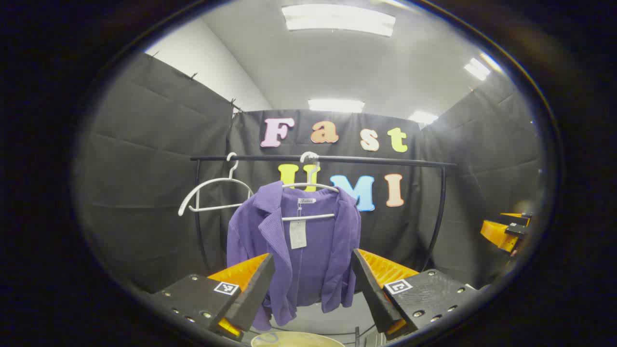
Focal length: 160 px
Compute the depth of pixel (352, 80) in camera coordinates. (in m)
Estimated at 2.185 metres.
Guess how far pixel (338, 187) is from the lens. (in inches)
Estimated at 18.1 inches.
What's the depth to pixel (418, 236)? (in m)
It's about 0.867 metres away.
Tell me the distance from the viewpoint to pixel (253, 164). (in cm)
127.0 centimetres from the camera.
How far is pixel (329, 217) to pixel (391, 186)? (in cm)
~90.1 centimetres
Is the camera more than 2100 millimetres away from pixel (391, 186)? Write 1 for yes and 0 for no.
0
